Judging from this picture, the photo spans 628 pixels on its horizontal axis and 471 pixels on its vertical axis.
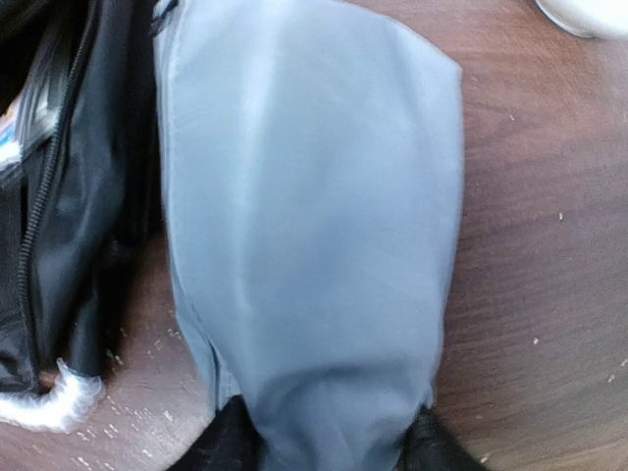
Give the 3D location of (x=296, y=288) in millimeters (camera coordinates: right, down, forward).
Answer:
(-5, 13, 78)

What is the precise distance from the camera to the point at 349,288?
0.079m

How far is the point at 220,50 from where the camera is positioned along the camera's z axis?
0.253 feet

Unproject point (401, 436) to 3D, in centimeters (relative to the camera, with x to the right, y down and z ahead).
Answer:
(2.0, 4.8, 6.7)

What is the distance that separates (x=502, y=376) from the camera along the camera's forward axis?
0.392 ft

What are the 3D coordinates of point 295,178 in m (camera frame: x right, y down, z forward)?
(-0.005, -0.013, 0.079)

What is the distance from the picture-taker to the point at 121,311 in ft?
0.475

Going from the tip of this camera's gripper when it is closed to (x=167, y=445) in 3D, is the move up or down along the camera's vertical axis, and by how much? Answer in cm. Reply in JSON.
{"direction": "down", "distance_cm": 4.9}

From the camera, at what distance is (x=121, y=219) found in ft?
0.368

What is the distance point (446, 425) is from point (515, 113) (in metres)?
0.153

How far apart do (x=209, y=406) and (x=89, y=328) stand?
0.213 feet

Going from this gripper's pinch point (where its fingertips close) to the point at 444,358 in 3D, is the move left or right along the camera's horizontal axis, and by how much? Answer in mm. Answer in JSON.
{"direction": "right", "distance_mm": 50}

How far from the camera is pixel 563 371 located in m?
0.115

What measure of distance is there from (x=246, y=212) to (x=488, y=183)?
0.114m

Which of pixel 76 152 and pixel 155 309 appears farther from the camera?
pixel 155 309

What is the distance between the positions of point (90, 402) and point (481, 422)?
7.47 inches

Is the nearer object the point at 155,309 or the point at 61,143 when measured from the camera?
the point at 61,143

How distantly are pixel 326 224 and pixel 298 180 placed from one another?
0.041 feet

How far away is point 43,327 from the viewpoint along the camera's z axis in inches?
4.10

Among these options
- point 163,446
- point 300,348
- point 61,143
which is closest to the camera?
point 300,348

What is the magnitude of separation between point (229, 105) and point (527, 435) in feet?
0.570

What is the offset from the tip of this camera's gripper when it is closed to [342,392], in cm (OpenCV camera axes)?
(0.4, -1.5, -1.7)

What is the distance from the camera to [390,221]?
0.083 metres

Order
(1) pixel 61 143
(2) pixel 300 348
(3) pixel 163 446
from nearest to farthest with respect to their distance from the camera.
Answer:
(2) pixel 300 348, (1) pixel 61 143, (3) pixel 163 446

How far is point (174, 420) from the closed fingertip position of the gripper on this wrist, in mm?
87

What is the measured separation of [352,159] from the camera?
8.2cm

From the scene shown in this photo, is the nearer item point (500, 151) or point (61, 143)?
point (61, 143)
